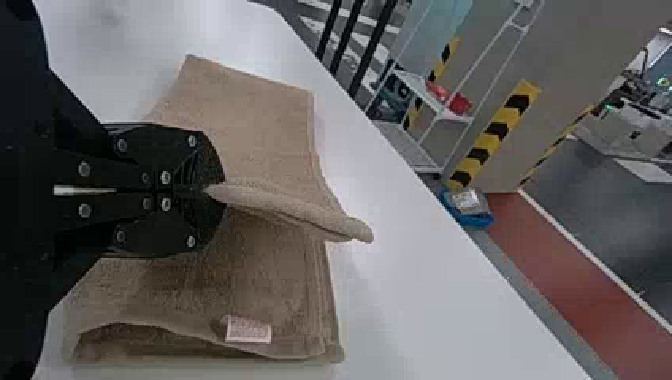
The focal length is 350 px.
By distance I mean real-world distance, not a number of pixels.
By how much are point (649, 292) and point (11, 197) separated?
3278 mm

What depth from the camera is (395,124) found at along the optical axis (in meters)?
2.654

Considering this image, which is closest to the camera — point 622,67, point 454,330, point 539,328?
point 454,330

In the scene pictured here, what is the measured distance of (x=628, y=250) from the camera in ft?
9.245

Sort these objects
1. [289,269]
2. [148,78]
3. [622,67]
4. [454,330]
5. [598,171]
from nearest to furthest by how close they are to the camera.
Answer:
[289,269], [454,330], [148,78], [622,67], [598,171]

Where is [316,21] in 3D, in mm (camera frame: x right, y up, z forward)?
(-336, 2259, 4625)

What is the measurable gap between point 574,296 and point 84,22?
7.926 ft

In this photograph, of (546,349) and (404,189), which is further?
(404,189)

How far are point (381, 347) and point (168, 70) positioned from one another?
0.435 meters

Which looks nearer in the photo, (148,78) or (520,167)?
(148,78)

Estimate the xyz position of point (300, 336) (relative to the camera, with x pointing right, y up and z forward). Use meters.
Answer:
(-0.027, -0.100, 0.231)

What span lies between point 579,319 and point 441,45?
1875mm

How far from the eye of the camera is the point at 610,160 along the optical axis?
5.235m

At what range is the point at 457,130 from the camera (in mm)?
2244

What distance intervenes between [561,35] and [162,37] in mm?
1950

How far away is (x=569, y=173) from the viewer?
3.872 meters

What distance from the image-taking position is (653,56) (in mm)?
7379

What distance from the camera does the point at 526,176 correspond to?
8.716 ft

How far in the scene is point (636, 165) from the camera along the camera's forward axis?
579.1 centimetres

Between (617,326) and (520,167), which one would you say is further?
(520,167)

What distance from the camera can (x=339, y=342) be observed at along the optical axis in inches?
9.97

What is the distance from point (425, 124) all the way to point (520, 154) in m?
0.675

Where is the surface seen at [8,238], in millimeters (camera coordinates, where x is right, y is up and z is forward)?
(-91, -14, 94)
